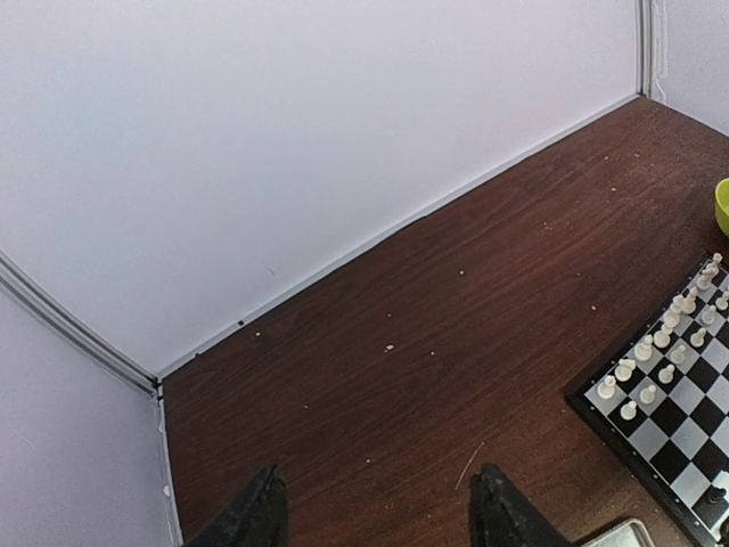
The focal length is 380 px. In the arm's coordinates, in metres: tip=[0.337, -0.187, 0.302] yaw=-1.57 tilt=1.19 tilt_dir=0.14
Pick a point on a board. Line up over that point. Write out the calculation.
Board: at (674, 445)
Spot straight below the gripper: (480, 541)
Offset right in the picture ≈ 0.200 m
Offset up in the picture ≈ 0.045 m
Picture right, in the arm's axes = (cos(yaw), sin(yaw)) = (cos(-1.57), sin(-1.57)) = (0.001, -1.000)
Picture up, in the arm's axes = (-sin(yaw), cos(yaw)) = (1.000, 0.001)
Move = offset right * picture right + offset up * picture up = 0.200 * (0.001, -1.000) + 0.045 * (1.000, 0.001) = (0.045, -0.200) m
Target = tip + move = (0.337, -0.187) + (0.045, -0.200) = (0.382, -0.387) m
Distance to move = sqrt(0.045^2 + (-0.200)^2) = 0.205 m
Lined up before moving (within 0.02 m)? 0.205 >= 0.02, so no
